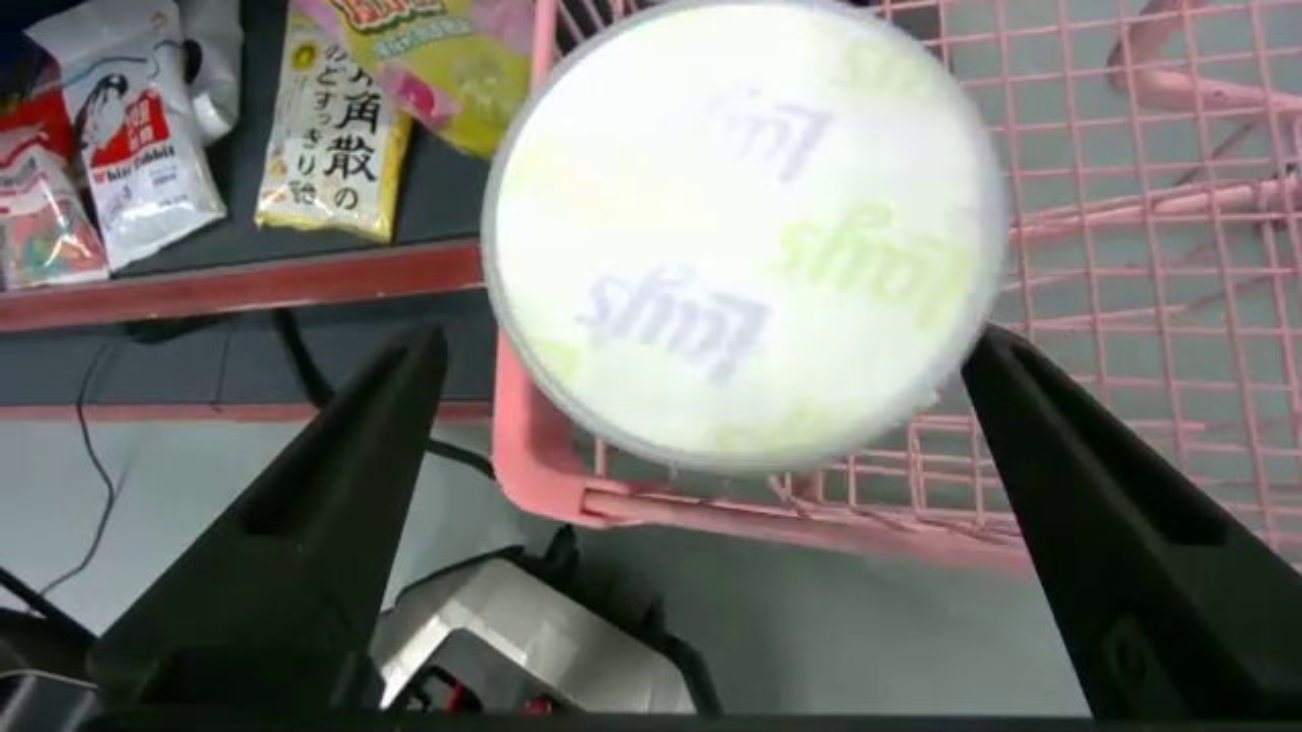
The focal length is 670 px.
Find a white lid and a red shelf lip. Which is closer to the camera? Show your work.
White lid: pixel (747, 230), depth ≈ 8.6 cm
Red shelf lip: pixel (432, 267), depth ≈ 51.1 cm
Comparison: 8.6 < 51.1
Closer to the camera: white lid
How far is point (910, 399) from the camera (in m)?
0.081
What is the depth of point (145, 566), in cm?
118.0
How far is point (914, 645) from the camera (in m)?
0.840
